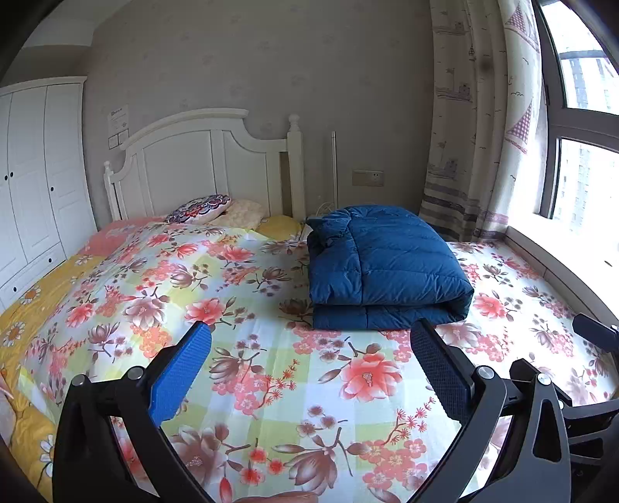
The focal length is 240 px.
Question: Does the camera see the folded blue padded jacket at (383, 266) at a greater distance than the curtain at (476, 127)? Return a boolean.
Answer: False

Question: Which is the far one, the floral bedsheet at (248, 348) or the white headboard at (201, 162)?
Answer: The white headboard

Question: Tell me how far into the scene the spot at (350, 378) sits, measured from the camera.
Answer: ~267 millimeters

Question: Work out how far the spot at (223, 117) is from the camera's viewpoint.
Answer: ~1095 millimeters

Question: Please tell me the depth of the spot at (320, 436) as seen from the camera.
Answer: ~198 millimeters

Question: If I'm looking through this camera, how far away is the spot at (431, 256)?
Answer: ~338 millimeters

